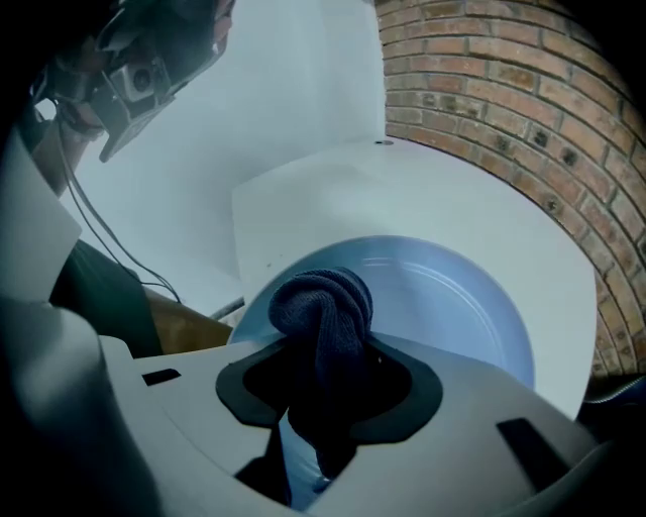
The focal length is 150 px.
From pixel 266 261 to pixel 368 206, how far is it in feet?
0.55

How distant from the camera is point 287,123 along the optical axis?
1.195 ft

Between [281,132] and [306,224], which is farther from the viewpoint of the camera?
[281,132]

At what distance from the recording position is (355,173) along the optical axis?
302 mm

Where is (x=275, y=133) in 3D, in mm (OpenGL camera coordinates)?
(-157, 372, -373)

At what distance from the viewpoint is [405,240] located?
0.13 m

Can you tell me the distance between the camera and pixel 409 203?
8.46 inches

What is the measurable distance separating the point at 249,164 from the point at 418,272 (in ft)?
1.72

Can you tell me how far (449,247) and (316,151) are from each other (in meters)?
0.49

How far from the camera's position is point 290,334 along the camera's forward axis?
0.09 meters

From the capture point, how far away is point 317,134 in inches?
16.46

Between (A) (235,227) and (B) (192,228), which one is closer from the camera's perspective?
(A) (235,227)

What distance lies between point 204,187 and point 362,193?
0.49m

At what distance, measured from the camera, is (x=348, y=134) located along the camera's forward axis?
0.45 m

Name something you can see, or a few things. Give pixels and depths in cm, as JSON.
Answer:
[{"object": "bunched dark blue cloth", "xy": [324, 308], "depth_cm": 8.3}]

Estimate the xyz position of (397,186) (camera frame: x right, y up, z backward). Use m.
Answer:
(0.127, 0.130, -0.249)

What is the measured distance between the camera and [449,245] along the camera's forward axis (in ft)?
0.52

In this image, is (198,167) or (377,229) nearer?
(377,229)
